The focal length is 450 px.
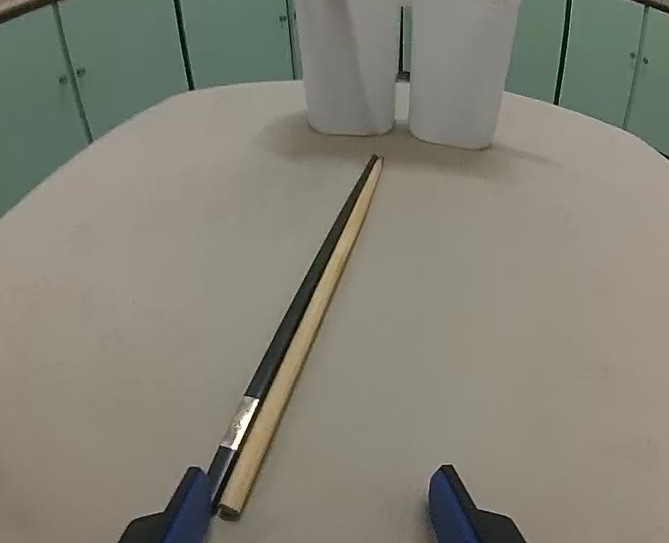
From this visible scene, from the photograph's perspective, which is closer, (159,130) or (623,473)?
(623,473)

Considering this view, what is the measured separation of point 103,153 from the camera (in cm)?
35.3

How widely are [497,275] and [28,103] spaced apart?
1445mm

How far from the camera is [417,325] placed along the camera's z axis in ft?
0.552

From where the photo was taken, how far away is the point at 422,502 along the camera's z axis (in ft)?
0.367

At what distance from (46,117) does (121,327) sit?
1.374 metres

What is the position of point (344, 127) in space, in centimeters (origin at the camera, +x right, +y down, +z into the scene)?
(0.8, -10.7, 32.0)

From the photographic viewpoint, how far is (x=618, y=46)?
1549mm

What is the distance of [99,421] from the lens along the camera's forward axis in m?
0.136

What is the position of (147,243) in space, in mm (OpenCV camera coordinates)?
(-99, -18, 225)

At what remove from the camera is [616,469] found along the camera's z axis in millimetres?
114

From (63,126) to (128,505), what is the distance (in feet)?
4.829

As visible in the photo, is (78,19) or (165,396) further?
(78,19)

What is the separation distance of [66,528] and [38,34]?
4.816 ft

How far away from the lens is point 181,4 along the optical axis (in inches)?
52.33

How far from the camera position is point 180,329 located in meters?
0.171

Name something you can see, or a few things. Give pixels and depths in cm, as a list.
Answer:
- black chopstick [298, 314]: 17.0 cm
- white two-compartment holder [456, 65]: 27.0 cm
